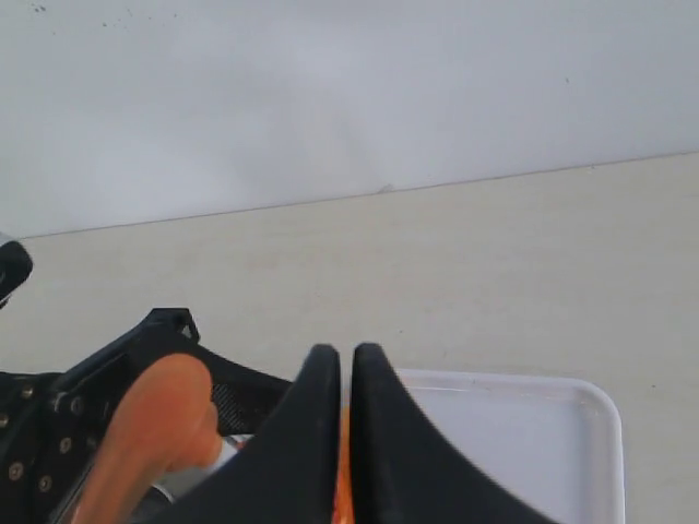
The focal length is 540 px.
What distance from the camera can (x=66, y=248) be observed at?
89.6 centimetres

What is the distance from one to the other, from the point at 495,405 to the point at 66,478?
0.31 meters

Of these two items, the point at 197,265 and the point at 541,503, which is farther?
the point at 197,265

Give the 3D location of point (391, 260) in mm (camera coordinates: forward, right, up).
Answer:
(572, 47, -22)

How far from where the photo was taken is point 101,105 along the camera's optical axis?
68.4 centimetres

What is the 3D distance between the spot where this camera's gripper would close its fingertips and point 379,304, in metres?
0.42

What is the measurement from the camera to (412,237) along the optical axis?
584 millimetres

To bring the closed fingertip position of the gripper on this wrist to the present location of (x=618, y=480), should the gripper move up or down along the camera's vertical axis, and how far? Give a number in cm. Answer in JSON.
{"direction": "down", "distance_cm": 12.2}

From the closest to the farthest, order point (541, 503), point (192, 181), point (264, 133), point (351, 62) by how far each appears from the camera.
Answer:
point (541, 503), point (351, 62), point (264, 133), point (192, 181)

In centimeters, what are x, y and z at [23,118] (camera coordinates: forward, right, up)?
(74.7, -44.5, 16.7)

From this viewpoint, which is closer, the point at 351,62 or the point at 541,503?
the point at 541,503

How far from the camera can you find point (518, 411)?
0.41m

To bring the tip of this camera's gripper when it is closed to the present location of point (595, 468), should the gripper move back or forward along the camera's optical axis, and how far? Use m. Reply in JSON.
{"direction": "forward", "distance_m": 0.238}

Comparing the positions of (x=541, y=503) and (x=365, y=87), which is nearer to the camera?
(x=541, y=503)

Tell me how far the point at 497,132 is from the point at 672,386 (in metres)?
0.28

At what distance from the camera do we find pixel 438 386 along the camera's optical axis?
444mm

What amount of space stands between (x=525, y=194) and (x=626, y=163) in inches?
3.87

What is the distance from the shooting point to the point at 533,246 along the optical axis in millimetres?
511

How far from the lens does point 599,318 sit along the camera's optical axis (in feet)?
1.42

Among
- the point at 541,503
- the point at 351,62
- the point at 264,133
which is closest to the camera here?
the point at 541,503

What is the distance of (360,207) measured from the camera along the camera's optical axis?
0.66m

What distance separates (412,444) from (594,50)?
473mm

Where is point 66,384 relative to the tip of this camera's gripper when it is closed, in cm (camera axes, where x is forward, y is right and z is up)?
(9.1, -10.9, -2.5)

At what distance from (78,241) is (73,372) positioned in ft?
2.50

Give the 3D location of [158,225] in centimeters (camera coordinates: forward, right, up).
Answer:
(82.9, -28.9, 2.2)

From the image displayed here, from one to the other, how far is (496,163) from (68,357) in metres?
0.57

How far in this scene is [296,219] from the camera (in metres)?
0.69
